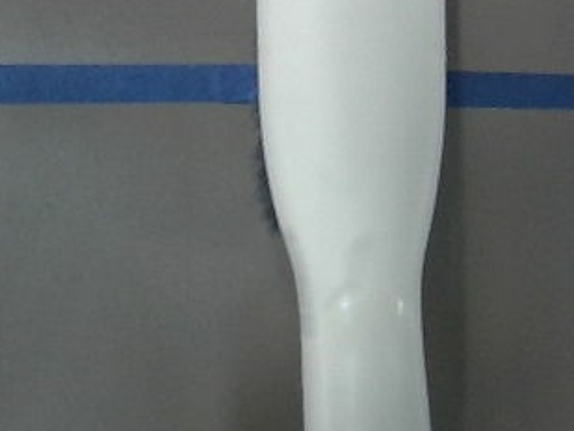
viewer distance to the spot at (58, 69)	22.2 centimeters.
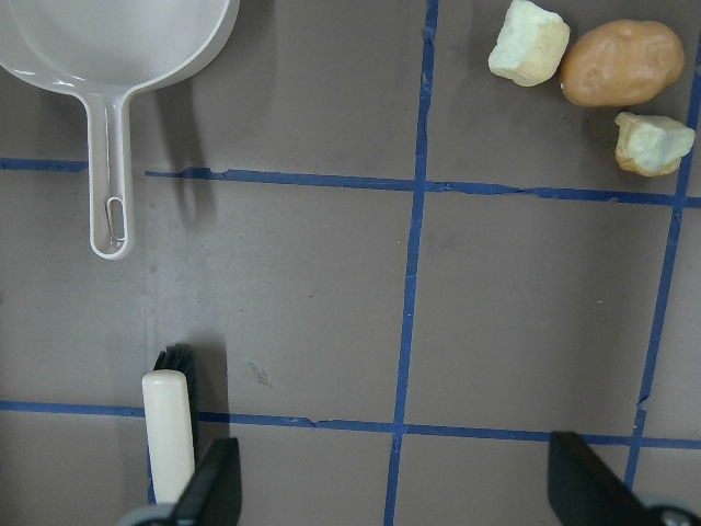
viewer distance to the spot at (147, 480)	51.9 centimeters.
